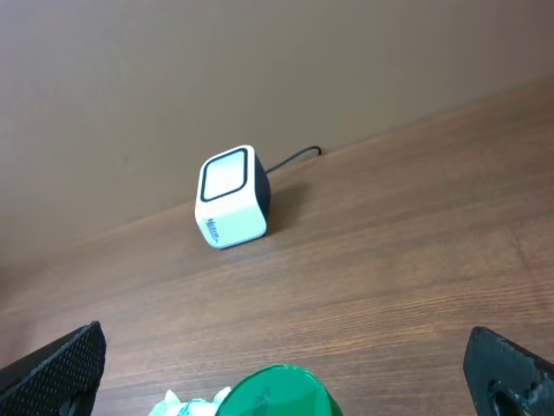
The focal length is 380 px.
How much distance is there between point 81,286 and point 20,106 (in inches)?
13.25

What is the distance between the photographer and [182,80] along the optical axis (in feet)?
1.94

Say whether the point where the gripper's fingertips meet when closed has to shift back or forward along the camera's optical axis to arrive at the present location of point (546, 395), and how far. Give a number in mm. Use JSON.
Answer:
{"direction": "back", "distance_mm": 29}

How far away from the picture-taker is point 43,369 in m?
0.07

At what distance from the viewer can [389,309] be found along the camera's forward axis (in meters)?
0.30

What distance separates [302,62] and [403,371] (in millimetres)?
443

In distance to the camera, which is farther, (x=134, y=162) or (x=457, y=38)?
(x=134, y=162)

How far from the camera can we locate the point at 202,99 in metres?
0.61

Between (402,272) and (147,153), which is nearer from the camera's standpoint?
(402,272)

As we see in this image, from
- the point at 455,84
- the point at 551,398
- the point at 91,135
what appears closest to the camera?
the point at 551,398

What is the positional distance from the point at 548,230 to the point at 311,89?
378 millimetres

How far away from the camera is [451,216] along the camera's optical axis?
0.36 meters

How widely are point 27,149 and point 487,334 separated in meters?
0.82

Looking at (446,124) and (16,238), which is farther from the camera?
(16,238)

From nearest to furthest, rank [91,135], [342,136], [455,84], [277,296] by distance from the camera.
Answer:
[277,296] → [455,84] → [342,136] → [91,135]

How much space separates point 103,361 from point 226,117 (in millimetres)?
553

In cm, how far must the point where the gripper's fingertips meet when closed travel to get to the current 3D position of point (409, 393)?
19.0

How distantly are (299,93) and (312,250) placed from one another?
27.6 centimetres

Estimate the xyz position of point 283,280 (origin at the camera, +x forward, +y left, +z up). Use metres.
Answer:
(0.396, -0.007, -0.076)

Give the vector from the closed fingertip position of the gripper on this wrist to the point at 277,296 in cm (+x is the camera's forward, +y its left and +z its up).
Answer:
(28.4, 0.1, -5.5)

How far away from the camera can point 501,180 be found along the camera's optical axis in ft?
1.22

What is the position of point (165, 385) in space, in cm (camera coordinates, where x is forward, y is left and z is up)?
(34.6, 10.2, -16.3)

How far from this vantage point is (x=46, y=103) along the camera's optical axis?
25.63 inches

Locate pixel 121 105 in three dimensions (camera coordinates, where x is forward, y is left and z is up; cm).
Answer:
(63.2, 26.1, 17.2)

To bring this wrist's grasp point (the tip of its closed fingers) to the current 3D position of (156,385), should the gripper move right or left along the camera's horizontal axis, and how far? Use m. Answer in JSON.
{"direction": "left", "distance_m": 0.114}

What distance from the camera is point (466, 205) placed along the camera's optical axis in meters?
0.36

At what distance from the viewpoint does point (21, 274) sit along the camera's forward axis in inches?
31.56
